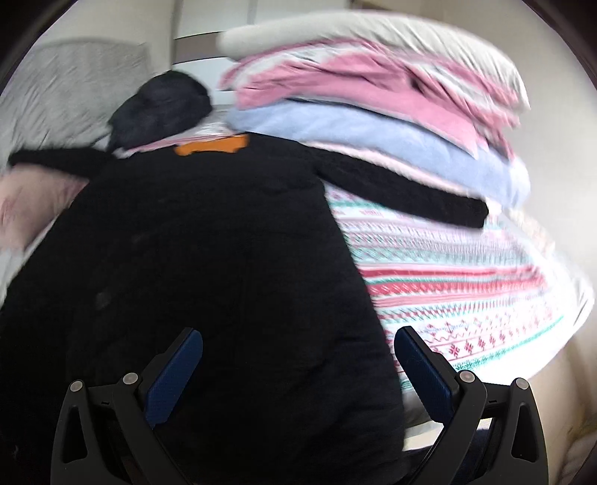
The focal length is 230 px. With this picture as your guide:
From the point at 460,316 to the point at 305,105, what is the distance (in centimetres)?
60.6

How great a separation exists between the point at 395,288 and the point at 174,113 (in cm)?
85.5

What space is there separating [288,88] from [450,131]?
441 millimetres

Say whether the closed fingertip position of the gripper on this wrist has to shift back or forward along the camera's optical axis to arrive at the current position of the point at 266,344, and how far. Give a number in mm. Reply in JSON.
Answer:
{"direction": "forward", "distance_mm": 35}

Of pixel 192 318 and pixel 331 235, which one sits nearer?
pixel 192 318

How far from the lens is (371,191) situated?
0.366 metres

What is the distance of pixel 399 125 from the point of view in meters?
0.482

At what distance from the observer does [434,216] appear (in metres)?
0.367

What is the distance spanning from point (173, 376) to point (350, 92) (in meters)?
0.635

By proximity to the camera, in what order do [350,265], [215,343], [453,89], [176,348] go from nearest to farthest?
[176,348]
[215,343]
[350,265]
[453,89]

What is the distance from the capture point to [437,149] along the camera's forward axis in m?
0.478

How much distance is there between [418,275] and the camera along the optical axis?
292 mm

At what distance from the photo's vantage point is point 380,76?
0.411m

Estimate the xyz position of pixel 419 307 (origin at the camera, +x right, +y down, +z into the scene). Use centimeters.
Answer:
(14.9, 6.2, 25.7)

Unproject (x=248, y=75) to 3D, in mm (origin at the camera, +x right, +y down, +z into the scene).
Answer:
(-148, -521, 491)

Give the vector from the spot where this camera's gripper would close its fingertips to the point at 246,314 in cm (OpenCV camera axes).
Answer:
(-4.4, 0.9, 5.0)

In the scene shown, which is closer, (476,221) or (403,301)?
(403,301)

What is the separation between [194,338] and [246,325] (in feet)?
0.255

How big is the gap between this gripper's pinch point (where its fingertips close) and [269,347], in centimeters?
5.1

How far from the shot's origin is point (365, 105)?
0.476m

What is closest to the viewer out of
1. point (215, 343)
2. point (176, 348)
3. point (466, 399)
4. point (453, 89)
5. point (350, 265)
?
point (466, 399)

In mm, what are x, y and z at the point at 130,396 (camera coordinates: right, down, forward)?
(-54, 44, 49)

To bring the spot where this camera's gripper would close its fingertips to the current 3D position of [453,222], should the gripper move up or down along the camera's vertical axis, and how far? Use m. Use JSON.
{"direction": "up", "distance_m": 0.106}

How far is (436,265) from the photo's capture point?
1.012 feet

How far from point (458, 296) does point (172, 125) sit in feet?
3.035

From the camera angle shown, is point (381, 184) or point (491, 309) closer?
point (491, 309)

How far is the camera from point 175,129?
2.094 ft
